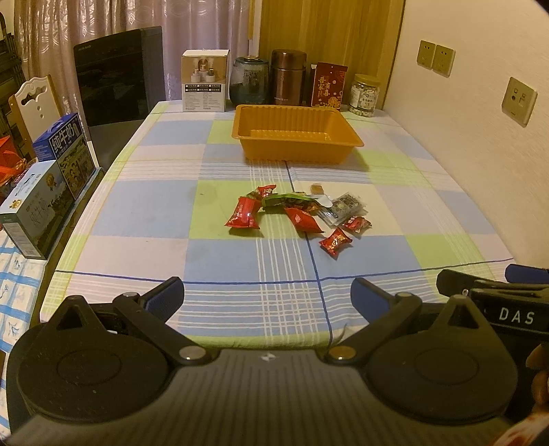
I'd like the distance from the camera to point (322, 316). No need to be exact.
29 cm
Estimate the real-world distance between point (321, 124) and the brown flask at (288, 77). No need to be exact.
20 cm
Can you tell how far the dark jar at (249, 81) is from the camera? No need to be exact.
69 cm
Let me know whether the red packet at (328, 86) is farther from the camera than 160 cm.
no
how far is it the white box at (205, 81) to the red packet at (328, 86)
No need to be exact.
39 cm
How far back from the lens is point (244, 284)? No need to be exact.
31 cm
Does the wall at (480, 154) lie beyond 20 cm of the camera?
yes
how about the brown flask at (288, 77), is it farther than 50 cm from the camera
yes
